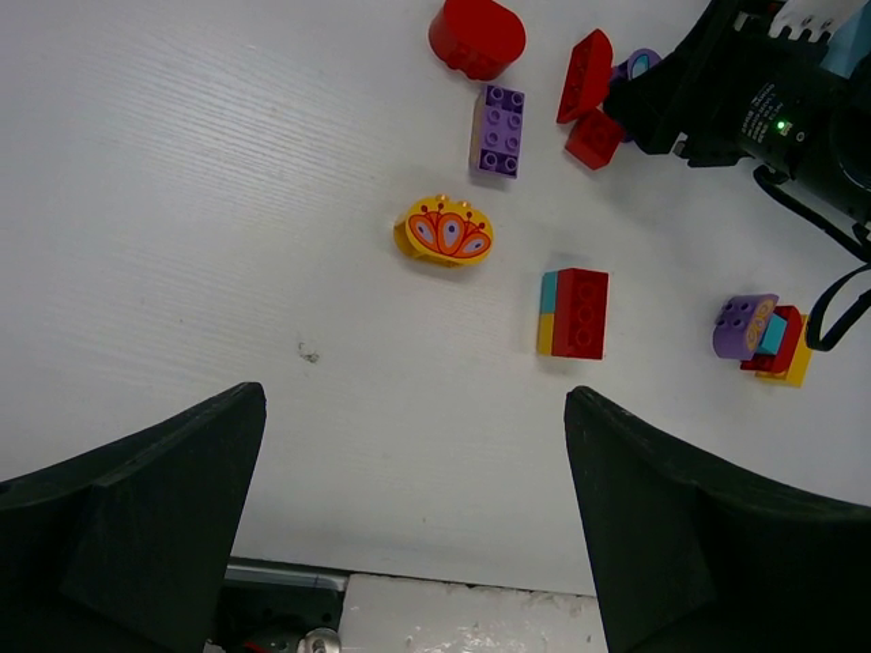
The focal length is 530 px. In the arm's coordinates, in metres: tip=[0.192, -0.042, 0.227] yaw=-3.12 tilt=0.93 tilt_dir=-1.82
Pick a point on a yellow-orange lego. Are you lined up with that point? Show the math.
Yellow-orange lego: at (442, 231)
Going straight down, the gripper lands at: (311, 358)
Offset right in the image ≈ 0.081 m
Offset up in the image ≈ 0.084 m
Image right, in the arm's axes = (cos(yaw), sin(yaw)) = (cos(-3.12), sin(-3.12)) = (-1.000, -0.022)
Image up, in the arm's axes = (-sin(yaw), cos(yaw)) = (0.022, -1.000)
Move = offset right · image right + offset up · image up = 0.081 · (-1.000, -0.022) + 0.084 · (0.022, -1.000) = (-0.079, -0.086) m
Target = tip + move = (0.192, -0.042) + (-0.079, -0.086) = (0.113, -0.128) m
Distance to move = √((-0.079)² + (-0.086)²) = 0.117 m
Lined up (within 0.02 m)? 0.117 ≥ 0.02, so no
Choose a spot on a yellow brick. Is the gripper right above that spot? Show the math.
Yellow brick: at (546, 320)
Going straight down, the gripper lands at: (311, 358)
Offset right in the image ≈ 0.171 m
Offset up in the image ≈ 0.028 m
Image right, in the arm's axes = (cos(yaw), sin(yaw)) = (cos(-3.12), sin(-3.12)) = (-1.000, -0.022)
Image up, in the arm's axes = (-sin(yaw), cos(yaw)) = (0.022, -1.000)
Move = offset right · image right + offset up · image up = 0.171 · (-1.000, -0.022) + 0.028 · (0.022, -1.000) = (-0.170, -0.032) m
Target = tip + move = (0.192, -0.042) + (-0.170, -0.032) = (0.022, -0.074) m
Distance to move = √((-0.170)² + (-0.032)²) = 0.173 m
Lined up (within 0.02 m)? 0.173 ≥ 0.02, so no
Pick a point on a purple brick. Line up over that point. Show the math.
Purple brick: at (745, 316)
Going straight down, the gripper lands at: (311, 358)
Offset right in the image ≈ 0.355 m
Offset up in the image ≈ 0.034 m
Image right, in the arm's axes = (cos(yaw), sin(yaw)) = (cos(-3.12), sin(-3.12)) = (-1.000, -0.022)
Image up, in the arm's axes = (-sin(yaw), cos(yaw)) = (0.022, -1.000)
Move = offset right · image right + offset up · image up = 0.355 · (-1.000, -0.022) + 0.034 · (0.022, -1.000) = (-0.354, -0.042) m
Target = tip + move = (0.192, -0.042) + (-0.354, -0.042) = (-0.162, -0.084) m
Distance to move = √((-0.354)² + (-0.042)²) = 0.356 m
Lined up before moving (within 0.02 m)? 0.356 ≥ 0.02, so no
